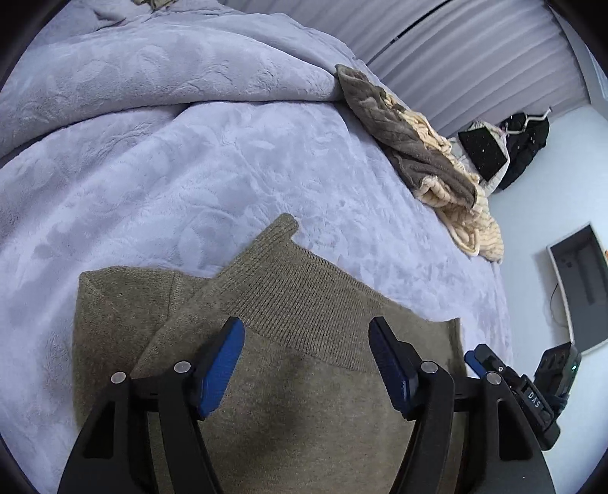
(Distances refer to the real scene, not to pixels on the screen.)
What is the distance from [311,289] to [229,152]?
0.487 feet

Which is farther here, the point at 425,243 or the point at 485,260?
the point at 485,260

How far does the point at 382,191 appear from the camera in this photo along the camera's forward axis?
0.34 m

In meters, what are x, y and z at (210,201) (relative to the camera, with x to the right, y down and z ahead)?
(-0.075, -0.045, 0.169)

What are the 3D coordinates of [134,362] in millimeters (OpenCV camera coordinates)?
(-94, 57, 94)

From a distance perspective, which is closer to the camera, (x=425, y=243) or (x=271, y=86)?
(x=271, y=86)

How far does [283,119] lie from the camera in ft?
0.91

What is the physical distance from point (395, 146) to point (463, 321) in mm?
351

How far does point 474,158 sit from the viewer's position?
4.139 ft

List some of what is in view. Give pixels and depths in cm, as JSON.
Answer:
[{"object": "olive-brown knit garment", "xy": [304, 304], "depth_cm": 17.7}, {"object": "lavender bedspread", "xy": [190, 159], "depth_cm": 17.5}]

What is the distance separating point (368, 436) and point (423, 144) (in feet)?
1.61

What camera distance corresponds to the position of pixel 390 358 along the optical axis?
0.273 ft

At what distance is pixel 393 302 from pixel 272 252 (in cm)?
14.7

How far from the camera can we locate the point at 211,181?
0.18 metres

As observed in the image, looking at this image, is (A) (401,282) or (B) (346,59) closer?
(A) (401,282)

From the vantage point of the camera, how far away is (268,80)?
246 millimetres

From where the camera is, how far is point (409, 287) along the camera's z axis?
0.933ft

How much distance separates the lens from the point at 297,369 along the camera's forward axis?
0.15 m
